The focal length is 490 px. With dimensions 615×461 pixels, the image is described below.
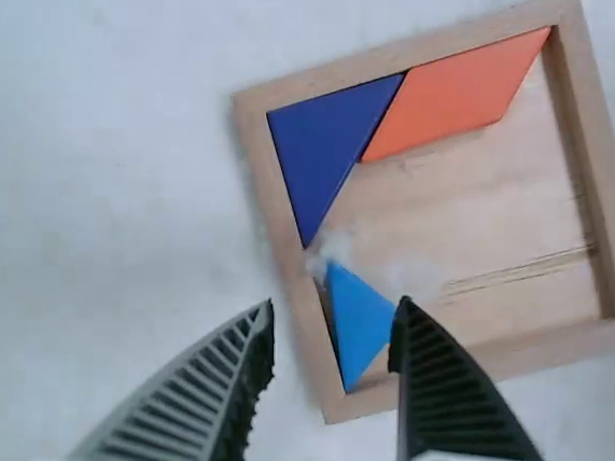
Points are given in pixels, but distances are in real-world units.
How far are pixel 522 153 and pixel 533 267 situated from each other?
39mm

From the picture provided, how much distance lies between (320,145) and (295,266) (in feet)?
0.14

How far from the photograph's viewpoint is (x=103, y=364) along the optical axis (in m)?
0.17

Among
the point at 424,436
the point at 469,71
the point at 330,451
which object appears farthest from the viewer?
the point at 330,451

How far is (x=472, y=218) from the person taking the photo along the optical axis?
170mm

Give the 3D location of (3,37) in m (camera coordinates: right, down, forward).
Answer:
(-0.103, -0.066, 0.163)

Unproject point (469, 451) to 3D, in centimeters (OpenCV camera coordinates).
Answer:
(2.7, 3.8, 8.5)

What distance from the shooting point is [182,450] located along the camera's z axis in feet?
0.27

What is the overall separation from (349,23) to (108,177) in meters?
0.10

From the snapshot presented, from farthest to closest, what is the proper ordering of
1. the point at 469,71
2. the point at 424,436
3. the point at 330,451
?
1. the point at 330,451
2. the point at 469,71
3. the point at 424,436

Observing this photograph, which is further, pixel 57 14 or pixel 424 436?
pixel 57 14

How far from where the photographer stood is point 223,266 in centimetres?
17.2

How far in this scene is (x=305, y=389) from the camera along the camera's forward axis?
7.00 inches

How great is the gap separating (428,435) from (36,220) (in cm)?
14.8

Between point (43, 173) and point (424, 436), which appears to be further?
point (43, 173)

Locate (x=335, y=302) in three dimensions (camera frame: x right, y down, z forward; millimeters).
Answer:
(10, 24, 168)

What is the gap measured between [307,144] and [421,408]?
9.3cm

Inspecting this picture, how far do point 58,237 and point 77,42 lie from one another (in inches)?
2.64

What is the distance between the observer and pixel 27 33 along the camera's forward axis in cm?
16.3

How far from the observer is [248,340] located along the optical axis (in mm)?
109

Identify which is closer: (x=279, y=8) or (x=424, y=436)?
(x=424, y=436)

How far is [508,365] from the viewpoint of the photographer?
0.569ft

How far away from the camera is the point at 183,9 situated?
0.16 meters
